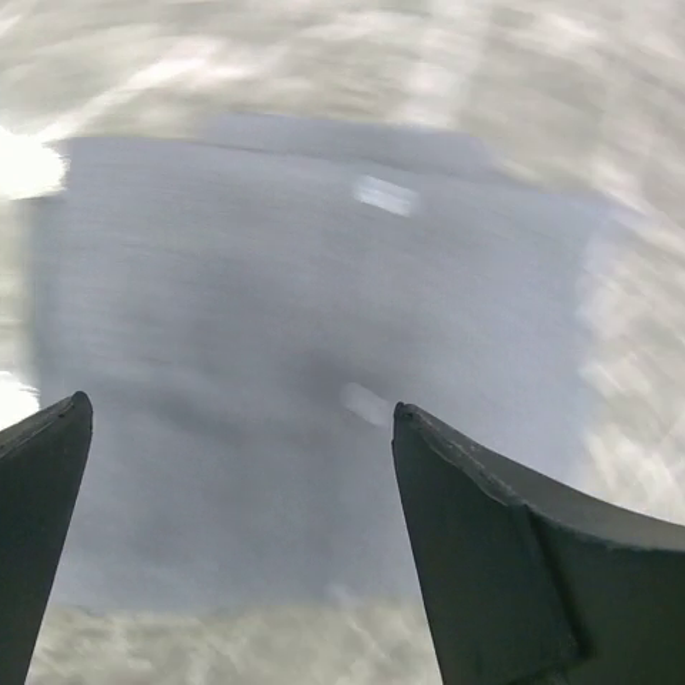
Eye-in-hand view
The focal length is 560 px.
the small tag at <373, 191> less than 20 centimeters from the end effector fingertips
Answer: yes
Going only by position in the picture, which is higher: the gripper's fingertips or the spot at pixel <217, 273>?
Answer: the spot at pixel <217, 273>
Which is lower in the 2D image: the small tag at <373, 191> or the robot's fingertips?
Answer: the robot's fingertips
